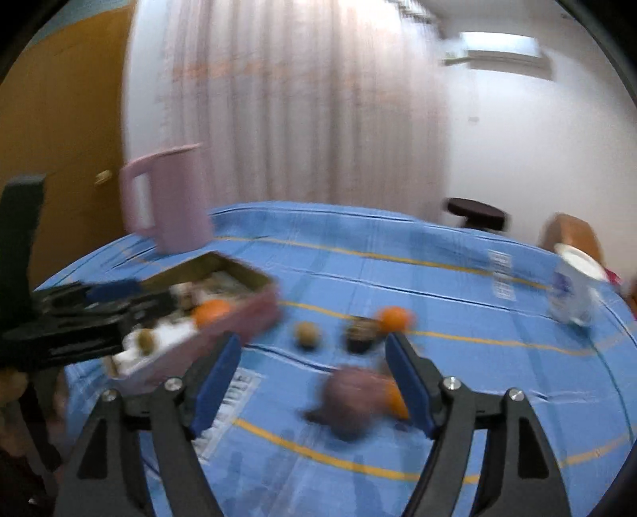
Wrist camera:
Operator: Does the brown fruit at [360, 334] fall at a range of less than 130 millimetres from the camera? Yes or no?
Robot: no
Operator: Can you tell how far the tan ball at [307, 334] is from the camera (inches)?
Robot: From where the picture was taken, the tan ball at [307, 334] is about 8.8 inches away.
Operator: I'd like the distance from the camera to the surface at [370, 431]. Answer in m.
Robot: The surface at [370, 431] has a depth from the camera of 0.148 metres.
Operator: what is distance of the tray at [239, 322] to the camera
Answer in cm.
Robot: From the lens, the tray at [239, 322] is about 22.0 centimetres away.
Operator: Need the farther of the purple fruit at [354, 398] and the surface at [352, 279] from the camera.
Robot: Between the purple fruit at [354, 398] and the surface at [352, 279], the object deeper in the scene is the surface at [352, 279].
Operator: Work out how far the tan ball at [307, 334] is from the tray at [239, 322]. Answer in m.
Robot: Measured in 3D, the distance from the tan ball at [307, 334] to the tray at [239, 322] is 0.065 metres.
